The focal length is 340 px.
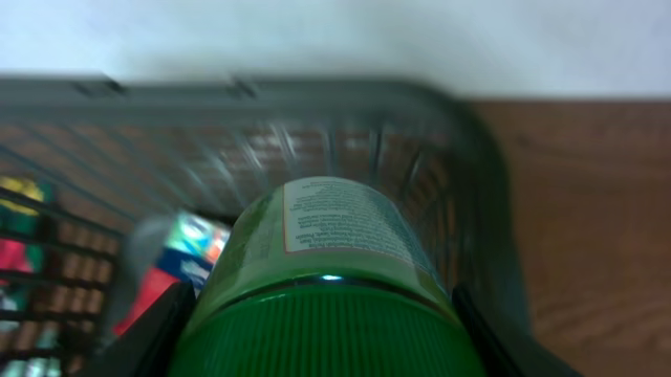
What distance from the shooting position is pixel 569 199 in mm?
460

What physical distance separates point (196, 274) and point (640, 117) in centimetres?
65.1

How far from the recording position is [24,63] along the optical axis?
0.542 metres

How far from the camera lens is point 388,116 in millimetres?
211

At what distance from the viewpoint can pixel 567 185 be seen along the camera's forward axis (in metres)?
0.467

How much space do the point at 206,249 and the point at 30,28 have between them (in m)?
0.409

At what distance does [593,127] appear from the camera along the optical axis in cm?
49.7

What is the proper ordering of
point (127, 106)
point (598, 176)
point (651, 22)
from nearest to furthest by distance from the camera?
point (127, 106), point (651, 22), point (598, 176)

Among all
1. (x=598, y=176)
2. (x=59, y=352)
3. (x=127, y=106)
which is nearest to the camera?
(x=127, y=106)

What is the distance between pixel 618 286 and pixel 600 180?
0.467 ft

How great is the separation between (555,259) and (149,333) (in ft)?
1.617

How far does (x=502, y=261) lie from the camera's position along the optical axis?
177mm

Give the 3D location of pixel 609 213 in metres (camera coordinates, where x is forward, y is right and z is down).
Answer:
(0.450, 0.370, 0.035)

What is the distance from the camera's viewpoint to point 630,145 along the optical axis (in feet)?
1.582

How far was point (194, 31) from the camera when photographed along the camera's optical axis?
1.483 feet

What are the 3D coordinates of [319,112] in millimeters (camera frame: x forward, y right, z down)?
(216, -8, -47)

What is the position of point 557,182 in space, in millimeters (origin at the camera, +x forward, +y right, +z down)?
(470, 313, -6)

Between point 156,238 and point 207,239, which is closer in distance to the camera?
point 207,239

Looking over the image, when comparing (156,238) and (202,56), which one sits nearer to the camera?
(156,238)

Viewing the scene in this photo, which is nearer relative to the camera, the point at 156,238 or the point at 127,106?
the point at 127,106

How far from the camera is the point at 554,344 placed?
399 millimetres

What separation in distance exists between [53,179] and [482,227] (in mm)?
403

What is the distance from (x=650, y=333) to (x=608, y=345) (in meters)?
0.051
